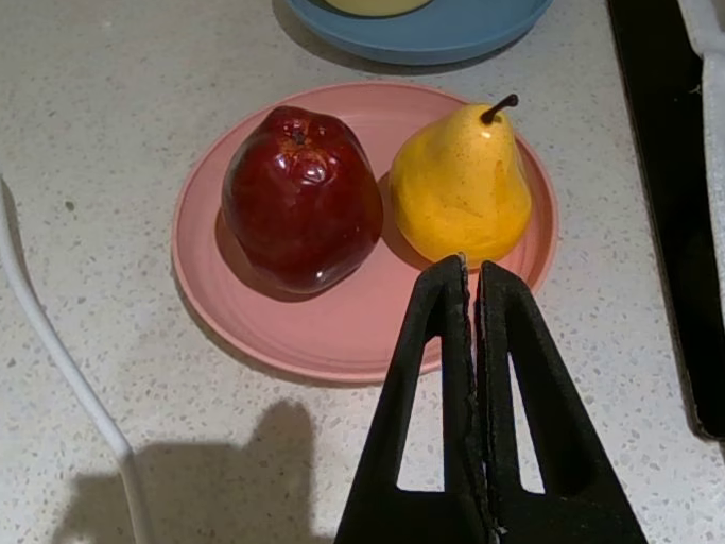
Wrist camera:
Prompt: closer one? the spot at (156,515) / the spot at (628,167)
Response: The spot at (156,515)

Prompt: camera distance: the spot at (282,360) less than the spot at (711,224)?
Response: Yes

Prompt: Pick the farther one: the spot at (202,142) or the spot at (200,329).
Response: The spot at (202,142)

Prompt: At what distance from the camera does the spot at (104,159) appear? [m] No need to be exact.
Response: Roughly 0.44 m

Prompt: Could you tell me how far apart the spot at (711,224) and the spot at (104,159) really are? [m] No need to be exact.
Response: Roughly 0.37 m

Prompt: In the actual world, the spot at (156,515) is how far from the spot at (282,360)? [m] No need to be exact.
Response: Roughly 0.09 m

